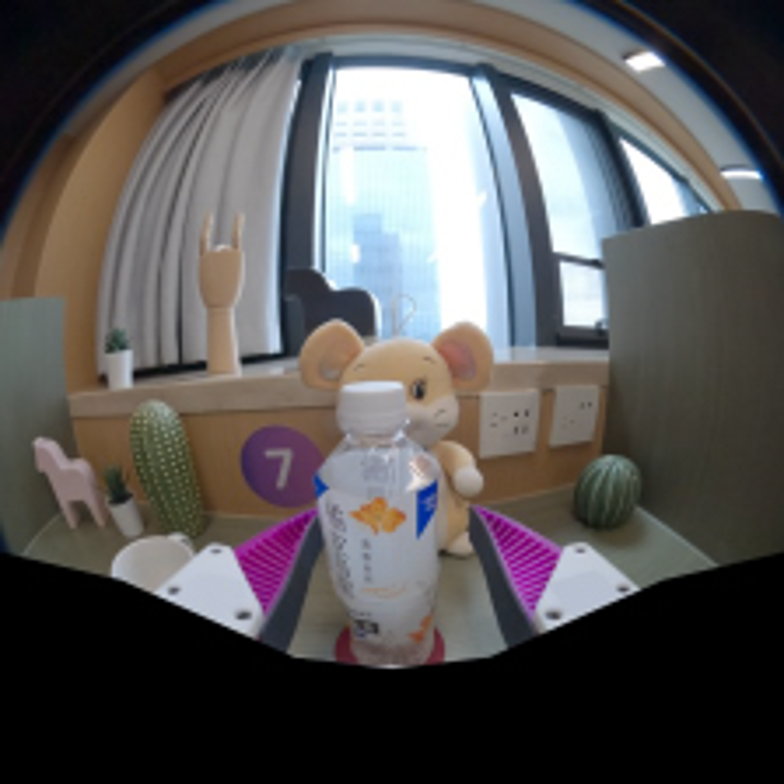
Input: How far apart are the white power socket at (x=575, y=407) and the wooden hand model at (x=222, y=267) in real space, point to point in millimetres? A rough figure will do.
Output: 591 millimetres
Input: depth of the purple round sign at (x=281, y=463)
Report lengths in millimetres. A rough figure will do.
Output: 374 millimetres
